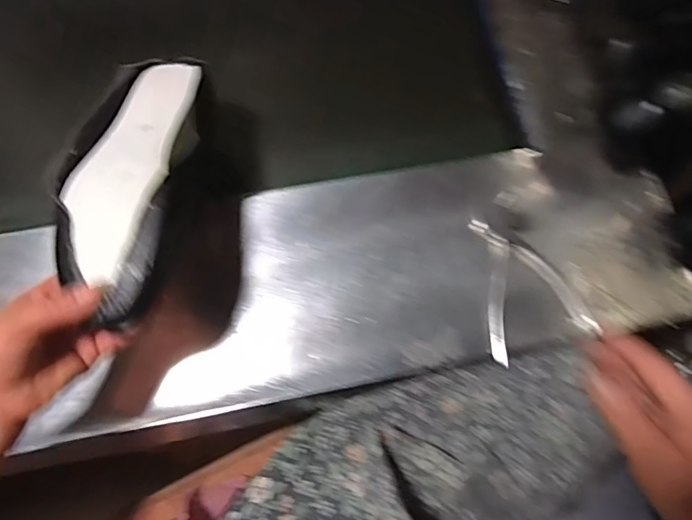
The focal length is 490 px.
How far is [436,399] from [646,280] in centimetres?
27.2

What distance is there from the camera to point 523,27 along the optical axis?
65.3 cm

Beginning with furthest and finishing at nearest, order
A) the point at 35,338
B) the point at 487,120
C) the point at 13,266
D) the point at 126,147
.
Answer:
the point at 487,120 > the point at 13,266 > the point at 126,147 > the point at 35,338

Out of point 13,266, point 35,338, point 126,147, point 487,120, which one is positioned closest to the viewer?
point 35,338

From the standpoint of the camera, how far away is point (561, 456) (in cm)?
46.5

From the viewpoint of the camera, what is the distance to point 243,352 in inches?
20.96

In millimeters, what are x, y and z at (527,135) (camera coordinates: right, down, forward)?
(224, -153, 609)

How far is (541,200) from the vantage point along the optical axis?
0.565 metres

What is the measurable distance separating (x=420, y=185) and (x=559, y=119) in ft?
0.659

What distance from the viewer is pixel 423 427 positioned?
474 millimetres

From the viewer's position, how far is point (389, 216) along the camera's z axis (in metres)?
0.544

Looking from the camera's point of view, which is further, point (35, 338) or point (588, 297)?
point (588, 297)

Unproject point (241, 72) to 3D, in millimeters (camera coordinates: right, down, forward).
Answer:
(-163, -292, 766)

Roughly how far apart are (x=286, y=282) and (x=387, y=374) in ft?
0.477

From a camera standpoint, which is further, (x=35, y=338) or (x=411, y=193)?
(x=411, y=193)

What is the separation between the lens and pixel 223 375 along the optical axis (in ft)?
1.738

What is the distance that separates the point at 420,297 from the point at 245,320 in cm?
19.0

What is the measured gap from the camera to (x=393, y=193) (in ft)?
1.803

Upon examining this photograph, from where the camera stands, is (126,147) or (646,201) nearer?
(126,147)

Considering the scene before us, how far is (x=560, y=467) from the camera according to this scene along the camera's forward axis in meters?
0.462

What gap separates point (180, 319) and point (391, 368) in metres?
0.262

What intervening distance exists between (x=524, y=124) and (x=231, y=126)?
0.362 m

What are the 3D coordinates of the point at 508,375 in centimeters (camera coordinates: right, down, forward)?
(16.1, 11.4, 48.7)
